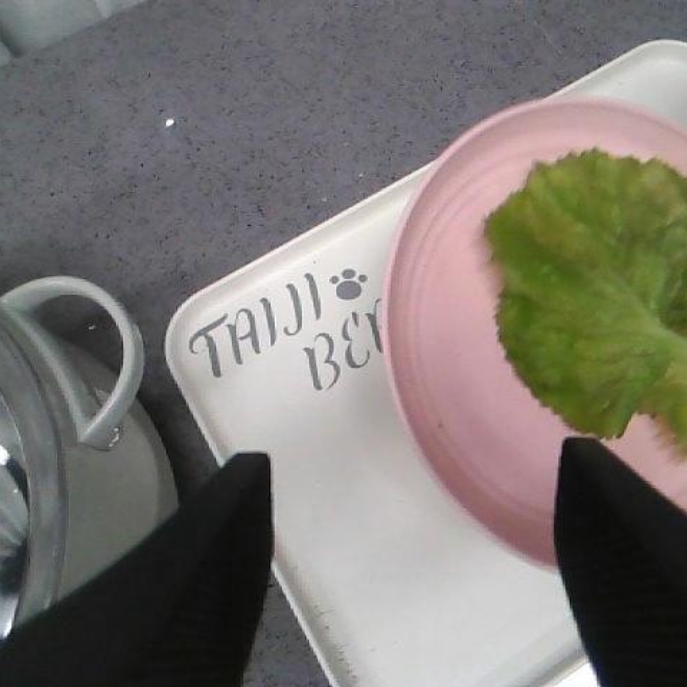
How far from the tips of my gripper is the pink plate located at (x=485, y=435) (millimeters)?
181 mm.

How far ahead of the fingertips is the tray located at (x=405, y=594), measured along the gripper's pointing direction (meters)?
0.172 m.

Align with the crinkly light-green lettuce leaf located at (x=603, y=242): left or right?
Right.

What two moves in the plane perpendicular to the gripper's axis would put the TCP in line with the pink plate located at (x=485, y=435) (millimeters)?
Right by 34 mm; down by 86 mm.

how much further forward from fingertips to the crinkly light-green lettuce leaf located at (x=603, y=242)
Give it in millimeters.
183 mm.

